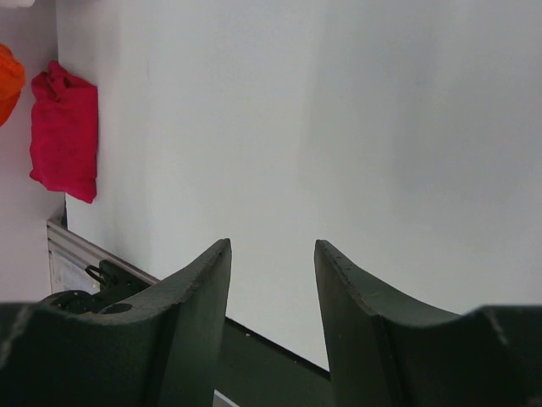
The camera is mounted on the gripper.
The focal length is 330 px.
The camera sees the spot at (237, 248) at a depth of 42.7 centimeters.
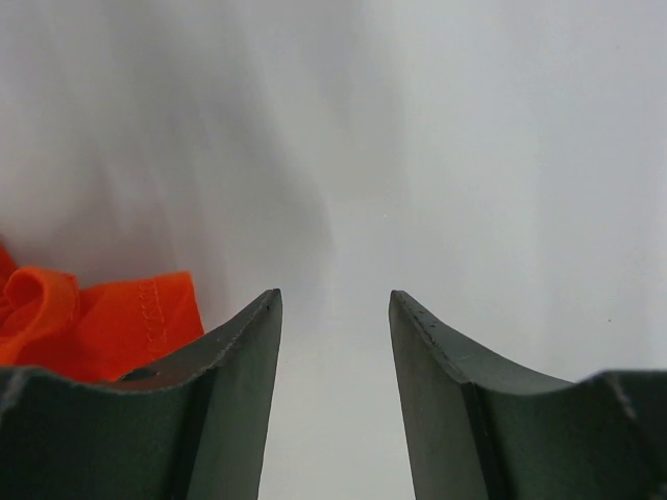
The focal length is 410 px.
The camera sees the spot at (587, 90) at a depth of 19.5 centimeters.
